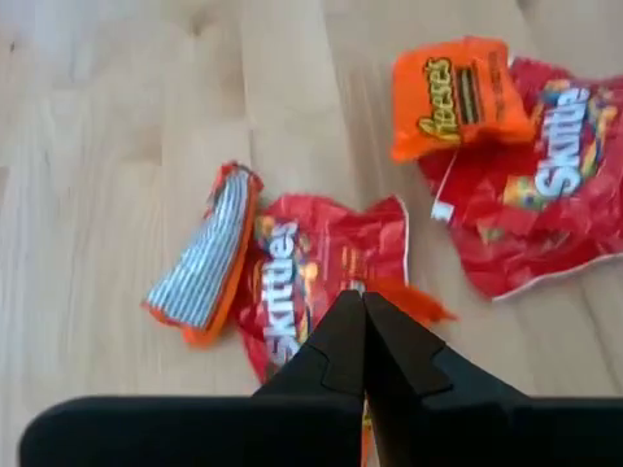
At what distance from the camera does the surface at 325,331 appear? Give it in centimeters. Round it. 8 centimeters
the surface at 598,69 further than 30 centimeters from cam no
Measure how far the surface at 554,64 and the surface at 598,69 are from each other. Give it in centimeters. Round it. 2 centimeters
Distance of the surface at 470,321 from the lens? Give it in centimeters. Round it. 16 centimeters
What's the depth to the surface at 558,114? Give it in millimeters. 156 millimeters
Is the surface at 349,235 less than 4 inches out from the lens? no
